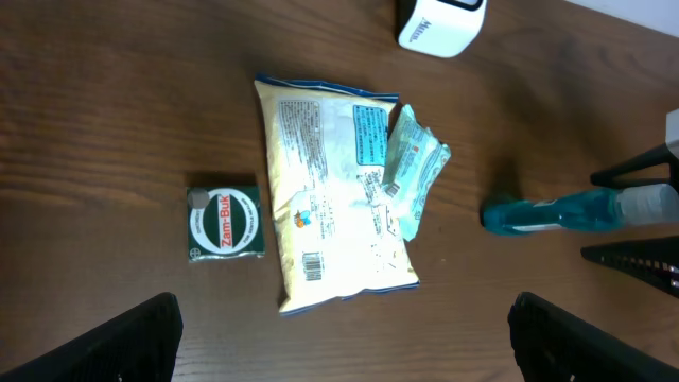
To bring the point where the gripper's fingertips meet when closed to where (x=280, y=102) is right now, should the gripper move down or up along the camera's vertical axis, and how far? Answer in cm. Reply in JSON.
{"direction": "up", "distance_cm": 11.1}

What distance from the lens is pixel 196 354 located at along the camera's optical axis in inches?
11.44

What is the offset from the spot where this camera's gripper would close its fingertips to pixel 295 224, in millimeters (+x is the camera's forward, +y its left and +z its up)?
(213, 41, 5)

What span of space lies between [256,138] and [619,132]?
0.564 metres

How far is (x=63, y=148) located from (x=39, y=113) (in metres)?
0.034

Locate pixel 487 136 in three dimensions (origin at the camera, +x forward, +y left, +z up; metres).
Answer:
(0.444, -0.187, 0.072)

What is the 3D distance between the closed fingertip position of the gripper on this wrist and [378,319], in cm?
27.7

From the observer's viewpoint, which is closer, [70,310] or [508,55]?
[70,310]

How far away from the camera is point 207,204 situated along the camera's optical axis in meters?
0.289

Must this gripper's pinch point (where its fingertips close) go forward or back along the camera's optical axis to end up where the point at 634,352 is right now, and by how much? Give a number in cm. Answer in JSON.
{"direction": "back", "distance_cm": 3.2}

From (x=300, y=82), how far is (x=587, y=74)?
486mm

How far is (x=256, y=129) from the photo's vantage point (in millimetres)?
340

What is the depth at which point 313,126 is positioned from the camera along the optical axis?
0.295 meters

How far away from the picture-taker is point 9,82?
277 millimetres

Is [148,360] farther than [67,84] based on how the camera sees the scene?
No

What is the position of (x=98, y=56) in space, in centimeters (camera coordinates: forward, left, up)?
(30.2, 21.7, 12.0)

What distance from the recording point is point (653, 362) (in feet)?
0.198

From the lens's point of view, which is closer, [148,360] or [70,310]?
[148,360]

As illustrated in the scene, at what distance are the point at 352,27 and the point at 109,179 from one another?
0.298m

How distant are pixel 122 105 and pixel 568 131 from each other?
56.1cm

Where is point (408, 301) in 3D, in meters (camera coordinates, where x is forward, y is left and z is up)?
(0.367, -0.071, -0.118)

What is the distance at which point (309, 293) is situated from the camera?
300 millimetres

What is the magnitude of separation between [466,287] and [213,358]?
27.4 cm

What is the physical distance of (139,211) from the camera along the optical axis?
0.963 ft

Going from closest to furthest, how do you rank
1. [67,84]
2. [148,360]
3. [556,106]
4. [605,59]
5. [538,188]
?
[148,360]
[67,84]
[538,188]
[556,106]
[605,59]

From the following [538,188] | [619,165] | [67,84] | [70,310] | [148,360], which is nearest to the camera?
[148,360]

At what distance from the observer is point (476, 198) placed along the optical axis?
0.421m
